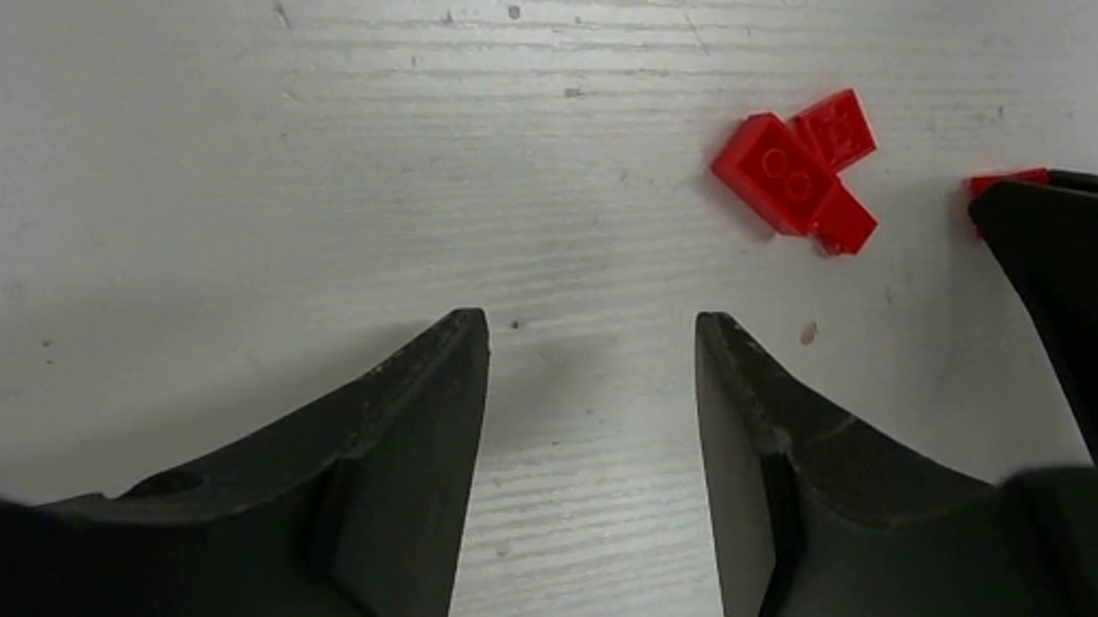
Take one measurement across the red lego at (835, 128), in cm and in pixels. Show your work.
Physical size ≈ 1.6 cm
Endpoints: (820, 103), (854, 161)
Apparent size = √((854 - 820)² + (161 - 103)²) = 67 px
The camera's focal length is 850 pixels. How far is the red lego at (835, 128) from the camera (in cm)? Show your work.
Distance from the camera = focal length × physical size / apparent size = 850 × 1.6 / 67 = 20.3 cm
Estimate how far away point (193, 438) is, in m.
0.150
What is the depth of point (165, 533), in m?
0.047
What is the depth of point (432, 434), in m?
0.112
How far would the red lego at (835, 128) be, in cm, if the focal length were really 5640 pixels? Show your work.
Distance from the camera = focal length × physical size / apparent size = 5640 × 1.6 / 67 = 134.7 cm
